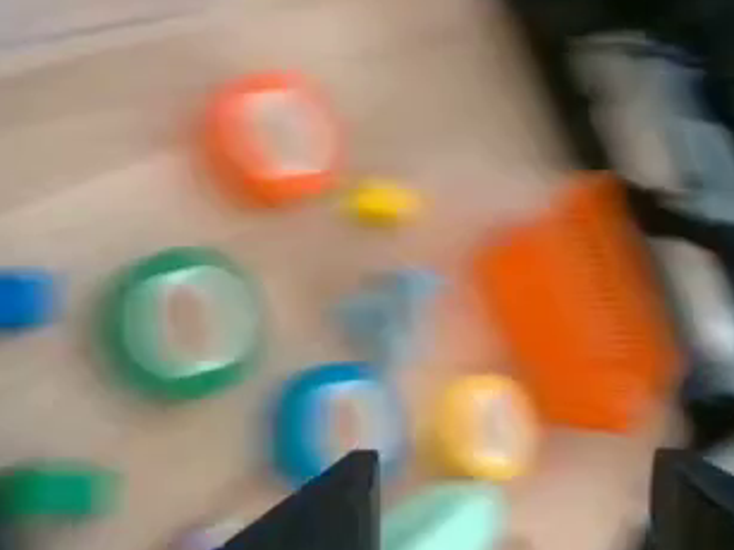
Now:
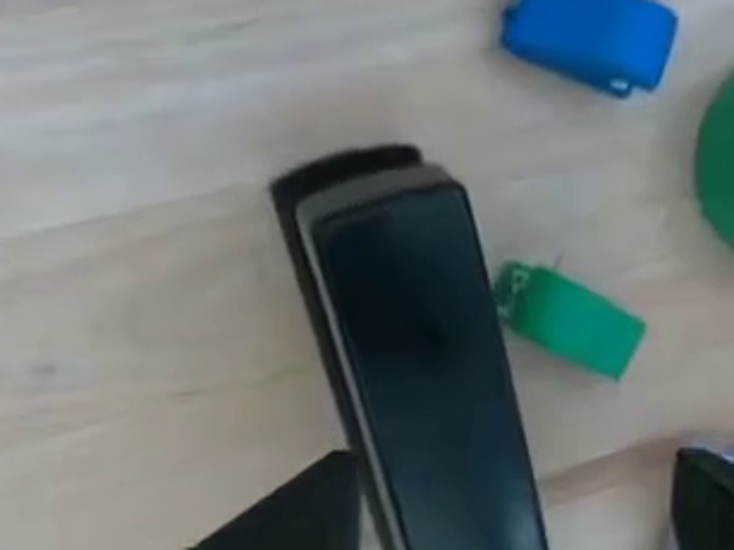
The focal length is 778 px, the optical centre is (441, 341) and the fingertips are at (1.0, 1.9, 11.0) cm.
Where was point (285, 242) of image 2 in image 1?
out of view
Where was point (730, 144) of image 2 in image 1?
[120, 338]
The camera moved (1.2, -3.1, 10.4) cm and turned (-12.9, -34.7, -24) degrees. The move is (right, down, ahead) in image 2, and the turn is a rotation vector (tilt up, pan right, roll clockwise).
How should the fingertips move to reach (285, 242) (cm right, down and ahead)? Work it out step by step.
In image 1: out of view, so can't triangulate
Depth by eye ≈ 18.6 cm
Right of the camera = (x − centre x) × depth / focal length = (285 − 441) × 18.6 / 778 = -3.7 cm
Down from the camera = (y − centre y) × depth / focal length = (242 − 341) × 18.6 / 778 = -2.4 cm
Offset = (right, down, depth) − fingertips = (-3.7, -2.4, 18.6) − (1.0, 1.9, 11.0) = (-4.7, -4.3, 7.6) cm
Would the fingertips close on that exact spot? no
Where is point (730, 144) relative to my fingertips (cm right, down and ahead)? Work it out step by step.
In image 1: (120, 338)
Lens distortion: too large to triangulate
Depth by eye ≈ 19.4 cm
Right of the camera = (x − centre x) × depth / focal length = (730 − 441) × 19.4 / 778 = 7.2 cm
Down from the camera = (y − centre y) × depth / focal length = (144 − 341) × 19.4 / 778 = -4.9 cm
Offset = (right, down, depth) − fingertips = (7.2, -4.9, 19.4) − (1.0, 1.9, 11.0) = (6.2, -6.8, 8.4) cm
Would the fingertips close on that exact spot? no
